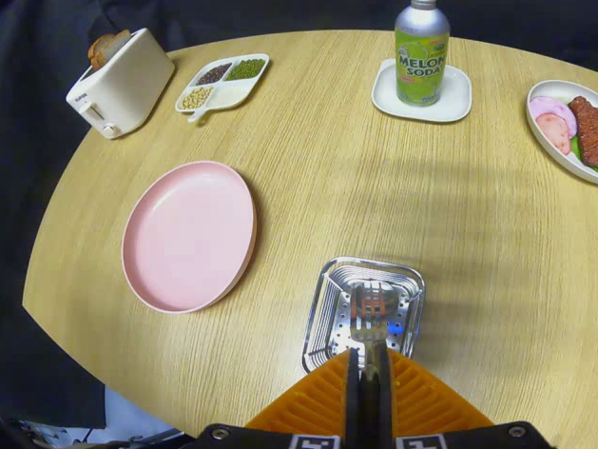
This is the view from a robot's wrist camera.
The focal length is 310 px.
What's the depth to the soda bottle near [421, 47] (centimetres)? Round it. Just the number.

26

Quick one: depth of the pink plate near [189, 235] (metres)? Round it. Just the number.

0.37

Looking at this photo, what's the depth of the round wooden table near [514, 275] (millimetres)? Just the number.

252

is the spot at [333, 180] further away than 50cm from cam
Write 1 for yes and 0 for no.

0

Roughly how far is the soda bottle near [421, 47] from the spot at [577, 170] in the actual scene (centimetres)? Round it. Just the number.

24

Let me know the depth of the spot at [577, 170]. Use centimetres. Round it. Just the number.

25

